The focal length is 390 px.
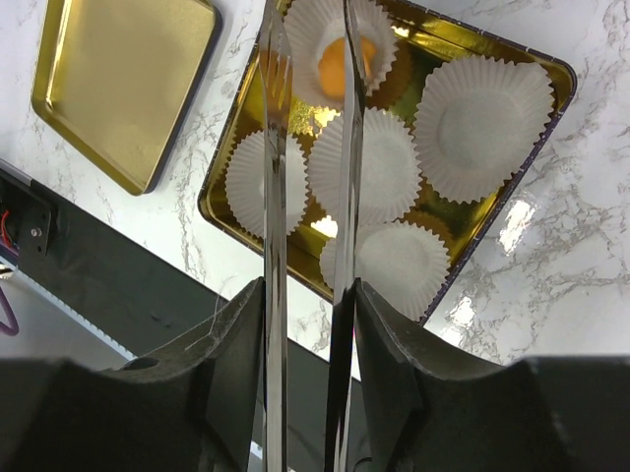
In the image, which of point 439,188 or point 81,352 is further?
point 81,352

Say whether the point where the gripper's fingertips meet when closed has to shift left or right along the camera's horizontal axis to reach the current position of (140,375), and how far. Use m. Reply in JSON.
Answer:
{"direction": "left", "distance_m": 0.026}

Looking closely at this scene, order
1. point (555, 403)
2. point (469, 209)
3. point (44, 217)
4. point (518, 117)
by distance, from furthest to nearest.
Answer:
point (44, 217), point (469, 209), point (518, 117), point (555, 403)

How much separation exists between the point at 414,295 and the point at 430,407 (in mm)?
191

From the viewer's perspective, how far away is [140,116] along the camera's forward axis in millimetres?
343

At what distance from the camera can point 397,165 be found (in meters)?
0.227

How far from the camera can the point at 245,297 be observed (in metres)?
0.124

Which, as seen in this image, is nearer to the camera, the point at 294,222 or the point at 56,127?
the point at 294,222

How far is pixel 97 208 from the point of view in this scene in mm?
391

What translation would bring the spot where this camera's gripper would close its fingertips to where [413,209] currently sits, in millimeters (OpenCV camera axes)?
(63, -37, 84)

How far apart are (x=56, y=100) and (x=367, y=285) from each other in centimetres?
40.5

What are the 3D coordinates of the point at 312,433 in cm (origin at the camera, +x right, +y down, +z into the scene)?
(0.0, 16.9, 32.8)

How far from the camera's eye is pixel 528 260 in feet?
0.791

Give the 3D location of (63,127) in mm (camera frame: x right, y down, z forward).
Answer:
(-249, -110, 380)

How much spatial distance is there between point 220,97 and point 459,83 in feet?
0.611

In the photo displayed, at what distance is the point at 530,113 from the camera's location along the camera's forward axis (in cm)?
19.7

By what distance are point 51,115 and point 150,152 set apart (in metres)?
0.134

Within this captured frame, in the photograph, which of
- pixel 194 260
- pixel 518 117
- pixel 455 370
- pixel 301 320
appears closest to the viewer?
pixel 455 370

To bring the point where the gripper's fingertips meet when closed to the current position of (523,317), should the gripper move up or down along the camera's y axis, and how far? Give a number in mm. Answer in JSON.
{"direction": "down", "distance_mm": 31}

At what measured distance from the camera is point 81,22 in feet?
1.155

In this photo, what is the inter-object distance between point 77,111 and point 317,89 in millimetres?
267

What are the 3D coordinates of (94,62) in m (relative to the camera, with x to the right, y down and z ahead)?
(-0.204, -0.163, 0.355)

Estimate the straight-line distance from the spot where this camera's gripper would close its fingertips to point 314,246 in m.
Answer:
0.121

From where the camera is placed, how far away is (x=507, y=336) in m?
0.254

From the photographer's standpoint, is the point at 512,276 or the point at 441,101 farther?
the point at 512,276

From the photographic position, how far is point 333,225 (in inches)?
10.22

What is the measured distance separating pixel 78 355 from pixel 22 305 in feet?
0.351
